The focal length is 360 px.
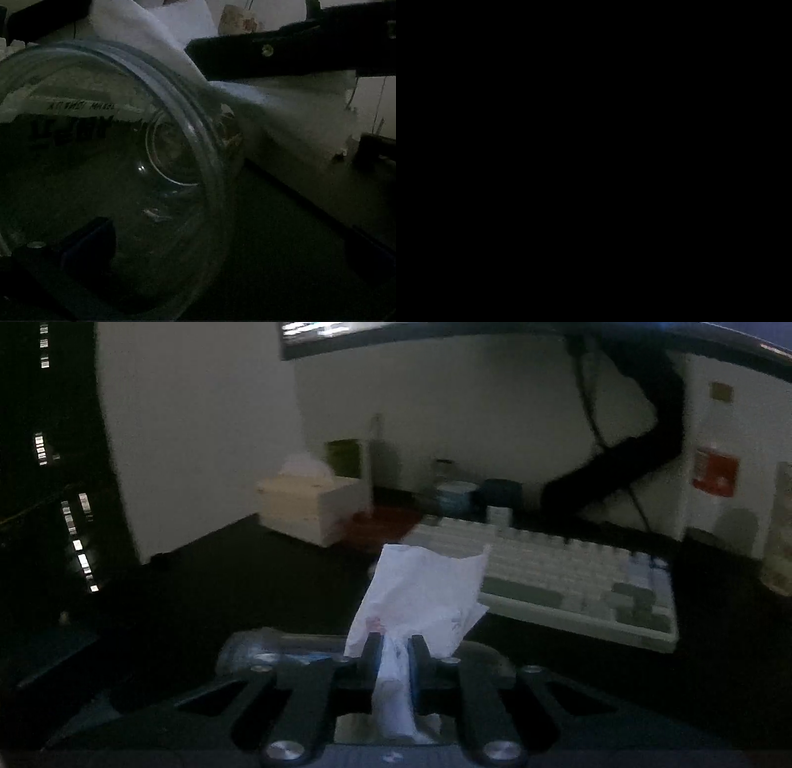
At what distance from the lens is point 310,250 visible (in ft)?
0.765

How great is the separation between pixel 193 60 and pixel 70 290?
0.107m

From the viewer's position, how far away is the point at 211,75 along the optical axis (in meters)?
0.151

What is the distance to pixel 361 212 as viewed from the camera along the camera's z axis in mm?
319

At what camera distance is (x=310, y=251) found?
9.14 inches

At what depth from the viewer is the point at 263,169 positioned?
0.343 metres

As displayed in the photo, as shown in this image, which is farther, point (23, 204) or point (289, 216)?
point (289, 216)

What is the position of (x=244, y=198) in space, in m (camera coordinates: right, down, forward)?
(0.035, 0.029, 0.274)

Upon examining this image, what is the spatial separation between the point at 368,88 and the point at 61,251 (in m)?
1.230

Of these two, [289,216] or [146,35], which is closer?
[146,35]

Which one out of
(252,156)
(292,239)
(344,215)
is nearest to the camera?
(292,239)

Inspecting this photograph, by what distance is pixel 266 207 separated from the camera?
27.4 cm

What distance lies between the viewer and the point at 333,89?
13.9 cm

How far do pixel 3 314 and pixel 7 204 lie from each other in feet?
0.243

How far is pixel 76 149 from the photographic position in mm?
151

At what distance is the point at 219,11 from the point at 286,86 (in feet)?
2.075

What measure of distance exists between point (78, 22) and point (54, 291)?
55.0cm

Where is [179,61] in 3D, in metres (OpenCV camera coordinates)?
(-0.008, -0.042, 0.152)

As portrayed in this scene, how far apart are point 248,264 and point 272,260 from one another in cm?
2.1

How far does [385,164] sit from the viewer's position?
55.3 cm

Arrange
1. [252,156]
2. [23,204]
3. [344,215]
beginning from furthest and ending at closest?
[252,156] → [344,215] → [23,204]

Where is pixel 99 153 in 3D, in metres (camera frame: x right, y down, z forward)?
(-0.044, -0.003, 0.157)

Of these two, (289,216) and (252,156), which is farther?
(252,156)
